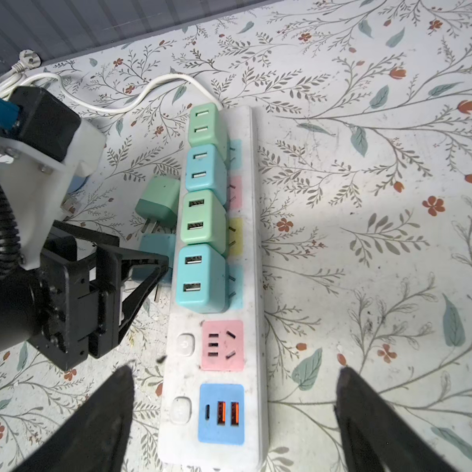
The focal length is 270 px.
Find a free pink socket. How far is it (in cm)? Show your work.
Position in the image: (221, 335)
Edges: (202, 345), (243, 345)
Size in the image = 243 - 202 = 41 px
Physical size ~ 3.3 cm
Depth = focal length * physical size / size in the image = 270 * 3.3 / 41 = 21.7 cm
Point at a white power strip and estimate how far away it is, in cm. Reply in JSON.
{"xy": [182, 448], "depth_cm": 18.7}
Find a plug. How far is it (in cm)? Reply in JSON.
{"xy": [200, 274], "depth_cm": 18.0}
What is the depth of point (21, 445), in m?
0.250
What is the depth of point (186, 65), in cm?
38.8
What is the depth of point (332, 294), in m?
0.225
